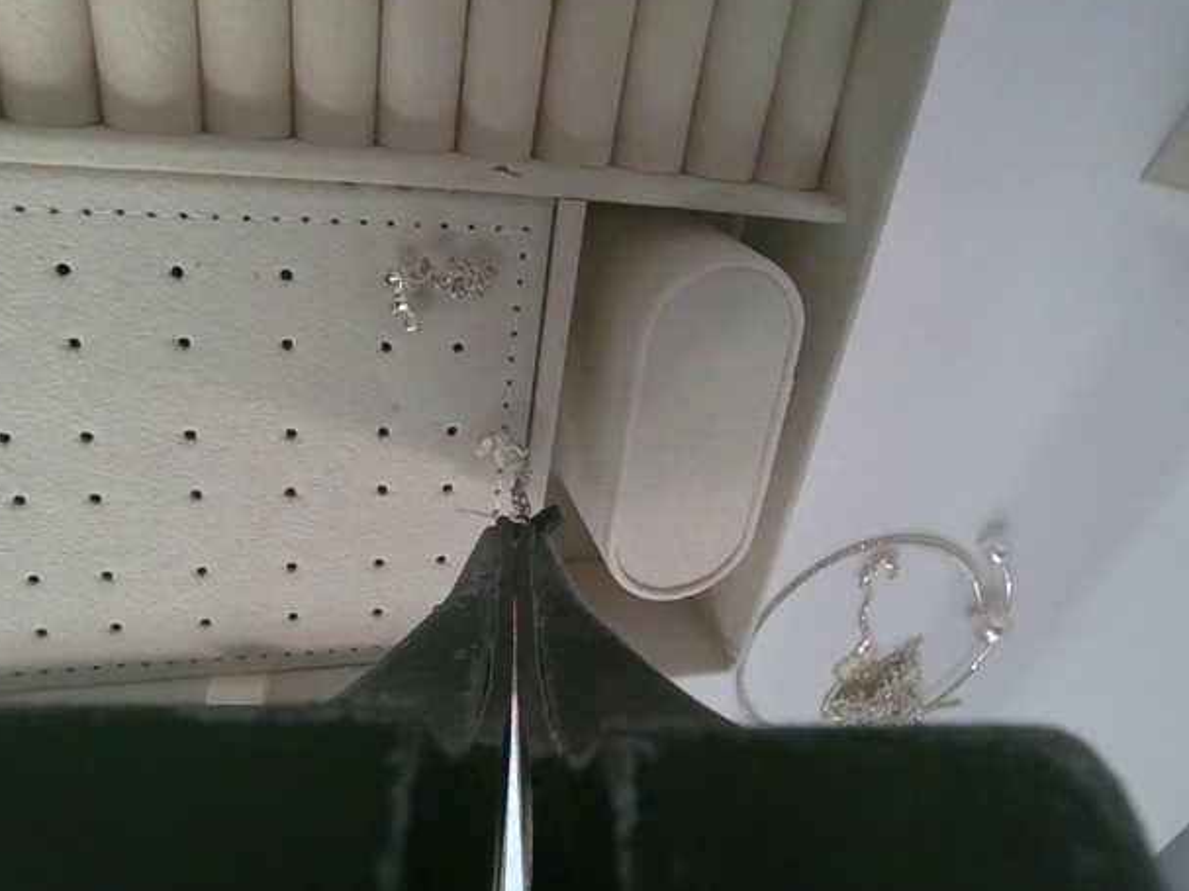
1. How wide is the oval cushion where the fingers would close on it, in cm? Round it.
roughly 4 cm
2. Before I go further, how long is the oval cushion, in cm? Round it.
I'd put the oval cushion at 7 cm.
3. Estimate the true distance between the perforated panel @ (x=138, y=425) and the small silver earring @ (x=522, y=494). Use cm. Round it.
The distance is about 7 cm.
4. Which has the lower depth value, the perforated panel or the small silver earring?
The perforated panel is in front.
